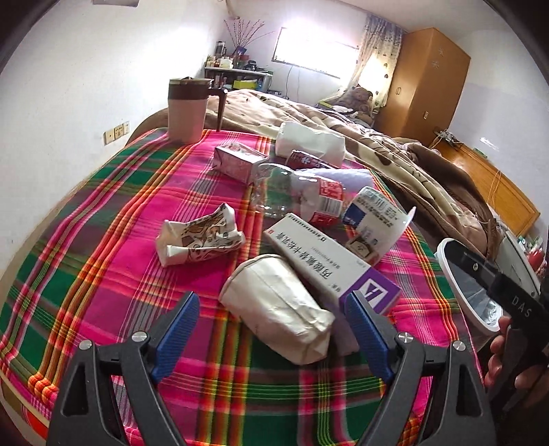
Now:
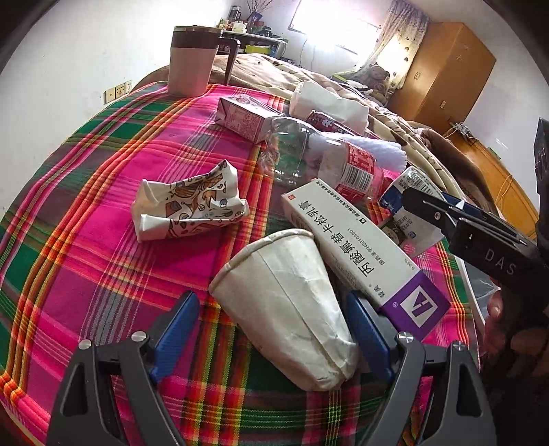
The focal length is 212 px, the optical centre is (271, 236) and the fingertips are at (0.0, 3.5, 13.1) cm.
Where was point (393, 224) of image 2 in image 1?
[360, 239]
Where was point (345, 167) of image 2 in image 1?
[318, 199]
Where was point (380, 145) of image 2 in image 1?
[350, 174]
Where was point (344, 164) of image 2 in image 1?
[317, 196]
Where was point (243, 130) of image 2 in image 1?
[236, 174]
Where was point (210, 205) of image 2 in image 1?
[216, 237]
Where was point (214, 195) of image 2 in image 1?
[219, 230]
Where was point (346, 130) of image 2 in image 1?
[323, 164]
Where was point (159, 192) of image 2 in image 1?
[178, 230]
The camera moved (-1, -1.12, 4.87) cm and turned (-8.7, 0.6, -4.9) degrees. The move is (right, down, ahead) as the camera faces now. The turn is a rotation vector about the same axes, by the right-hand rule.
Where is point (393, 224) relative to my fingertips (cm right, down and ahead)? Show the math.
Match in image 1: (360, 239)
Lens distortion: too large to triangulate
Estimated depth: about 15.5 cm
Right of the camera: about 10.1 cm
Down from the camera: about -1.0 cm
Offset = (right, down, depth) - fingertips = (10.1, -1.0, 15.5) - (0.0, 3.5, 13.1) = (10.1, -4.5, 2.4) cm
Would the fingertips close on that exact spot? no
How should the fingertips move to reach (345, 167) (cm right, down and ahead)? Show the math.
Match in image 1: (318, 199)
Lens distortion: too large to triangulate
Estimated depth: about 16.4 cm
Right of the camera: about 6.2 cm
Down from the camera: about -5.8 cm
Offset = (right, down, depth) - fingertips = (6.2, -5.8, 16.4) - (0.0, 3.5, 13.1) = (6.2, -9.3, 3.3) cm
Would the fingertips close on that exact spot? no
